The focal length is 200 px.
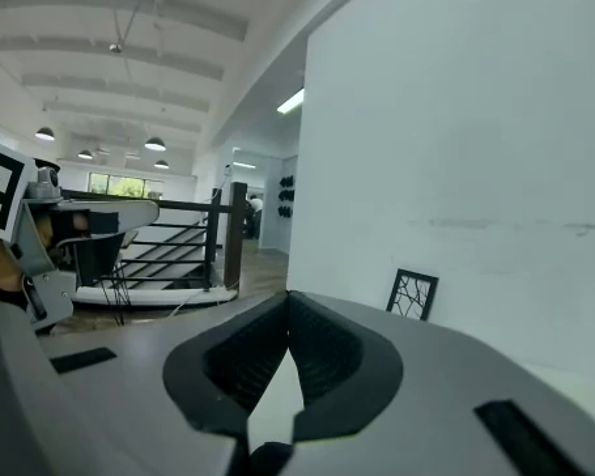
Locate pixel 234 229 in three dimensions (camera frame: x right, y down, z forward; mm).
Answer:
(-690, -81, 2120)

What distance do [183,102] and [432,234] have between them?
5.69 m

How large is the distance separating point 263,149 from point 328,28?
177.19 inches

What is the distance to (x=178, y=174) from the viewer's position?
490.8 centimetres

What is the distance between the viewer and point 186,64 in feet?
8.53

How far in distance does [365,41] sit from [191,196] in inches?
230.27

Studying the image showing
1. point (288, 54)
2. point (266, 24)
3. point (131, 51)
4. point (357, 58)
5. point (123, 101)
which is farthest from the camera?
point (123, 101)

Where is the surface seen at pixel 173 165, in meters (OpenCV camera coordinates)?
(-3.684, -2.013, 4.924)

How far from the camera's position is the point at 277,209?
5.42 m

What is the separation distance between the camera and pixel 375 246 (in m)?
0.60

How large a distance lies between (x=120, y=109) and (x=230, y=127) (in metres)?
4.00

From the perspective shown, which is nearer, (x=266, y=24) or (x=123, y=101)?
(x=266, y=24)

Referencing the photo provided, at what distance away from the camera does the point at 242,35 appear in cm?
202.2

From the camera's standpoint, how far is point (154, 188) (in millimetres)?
4788

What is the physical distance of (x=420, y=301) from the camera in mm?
462

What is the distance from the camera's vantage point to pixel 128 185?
4.39 m

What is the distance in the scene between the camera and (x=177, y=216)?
92.12 inches

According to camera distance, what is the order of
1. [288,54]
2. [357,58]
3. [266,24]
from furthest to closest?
[266,24], [288,54], [357,58]

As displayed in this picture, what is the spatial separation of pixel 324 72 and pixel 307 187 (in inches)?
23.76

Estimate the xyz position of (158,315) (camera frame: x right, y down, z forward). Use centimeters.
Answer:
(-119.1, 73.0, 151.3)

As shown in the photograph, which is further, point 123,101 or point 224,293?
point 123,101

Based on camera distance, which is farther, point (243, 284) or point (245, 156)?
point (245, 156)

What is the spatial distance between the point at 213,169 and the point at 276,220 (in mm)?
2170
